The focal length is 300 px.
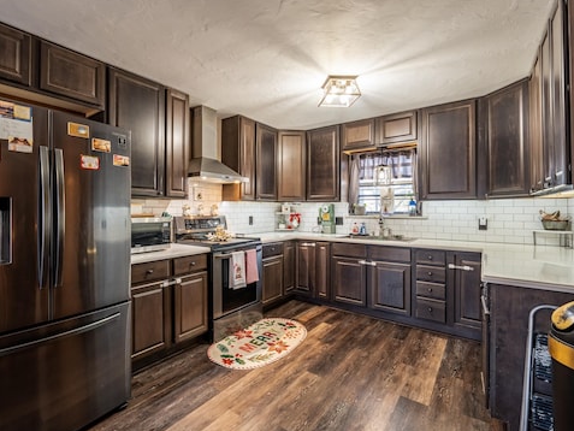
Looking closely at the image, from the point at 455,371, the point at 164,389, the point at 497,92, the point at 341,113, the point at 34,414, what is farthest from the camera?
the point at 341,113

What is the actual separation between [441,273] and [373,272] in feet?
2.19

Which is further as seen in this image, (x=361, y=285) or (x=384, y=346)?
(x=361, y=285)

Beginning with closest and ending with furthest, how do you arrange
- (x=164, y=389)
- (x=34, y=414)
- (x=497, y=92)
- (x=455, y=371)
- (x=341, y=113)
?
(x=34, y=414)
(x=164, y=389)
(x=455, y=371)
(x=497, y=92)
(x=341, y=113)

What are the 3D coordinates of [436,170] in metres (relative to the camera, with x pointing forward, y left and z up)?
(3.69, -1.65, 0.52)

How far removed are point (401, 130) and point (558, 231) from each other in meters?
1.76

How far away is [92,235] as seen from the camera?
168cm

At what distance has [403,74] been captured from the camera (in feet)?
8.93

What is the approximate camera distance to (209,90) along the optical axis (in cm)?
293

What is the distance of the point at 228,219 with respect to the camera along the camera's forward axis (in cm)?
399

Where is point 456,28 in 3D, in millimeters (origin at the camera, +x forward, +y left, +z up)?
(2066, -1056, 1194)

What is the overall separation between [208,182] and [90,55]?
1.84 metres

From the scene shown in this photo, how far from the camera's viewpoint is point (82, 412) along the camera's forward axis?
1631 mm

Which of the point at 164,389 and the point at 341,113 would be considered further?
the point at 341,113

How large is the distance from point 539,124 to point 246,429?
2791 millimetres

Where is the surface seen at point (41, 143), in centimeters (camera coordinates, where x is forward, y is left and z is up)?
(145, 131, 38)

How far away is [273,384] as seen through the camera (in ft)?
7.38

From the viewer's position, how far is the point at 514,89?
3056 mm

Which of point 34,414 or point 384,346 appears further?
point 384,346

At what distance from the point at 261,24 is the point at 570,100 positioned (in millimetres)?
1661

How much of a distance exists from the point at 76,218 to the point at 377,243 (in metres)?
3.02

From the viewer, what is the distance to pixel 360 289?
3786 mm

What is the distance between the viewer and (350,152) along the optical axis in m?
4.26
